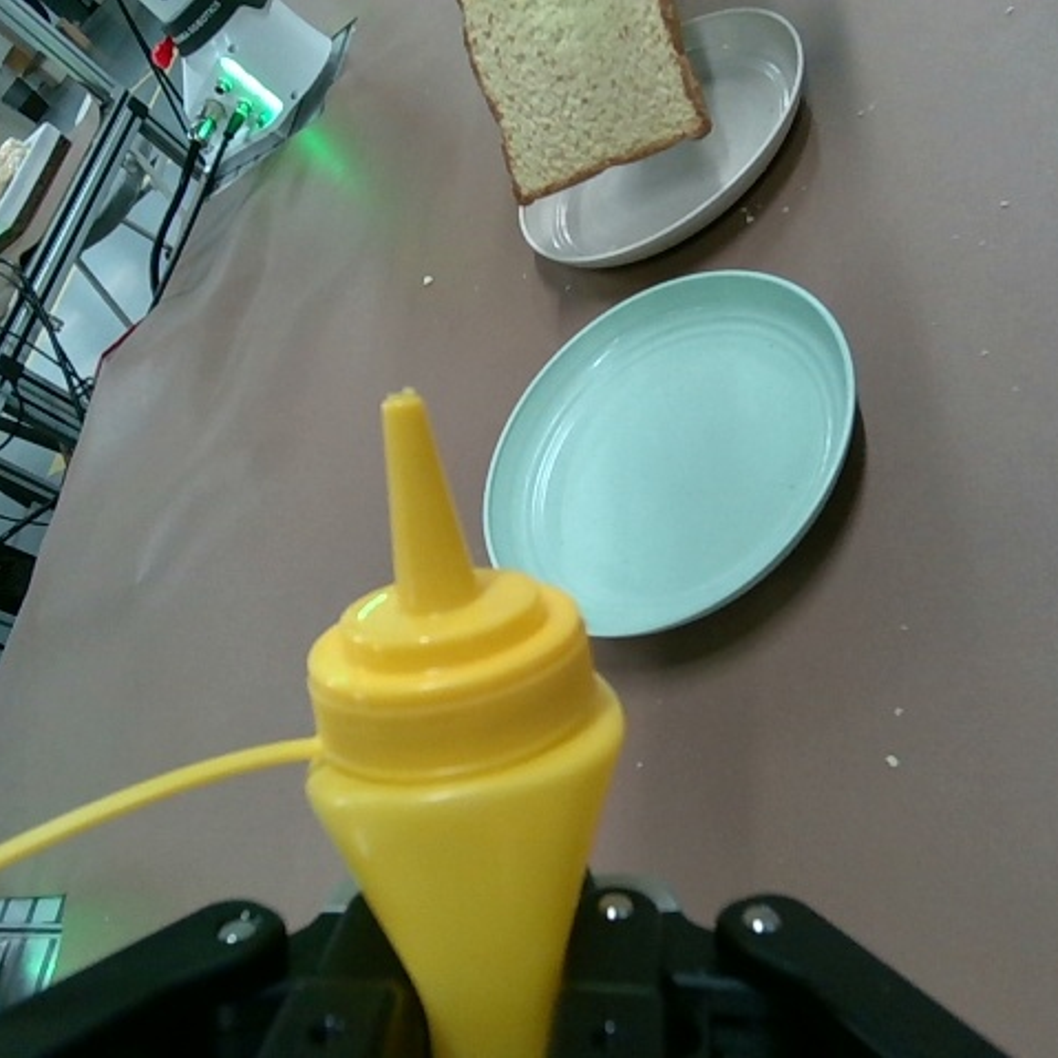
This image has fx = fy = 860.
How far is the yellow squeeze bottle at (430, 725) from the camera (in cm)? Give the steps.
Actual size: about 4.0 cm
Endpoints: (313, 697), (611, 770)
Size in pixels = sqrt((611 - 313)^2 + (770 - 697)^2) = 307 px
Depth = focal length * actual size / size in pixels = 860 * 4.0 / 307 = 11.2 cm
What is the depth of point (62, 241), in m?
1.65
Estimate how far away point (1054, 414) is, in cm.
32.7
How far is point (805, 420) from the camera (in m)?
0.38
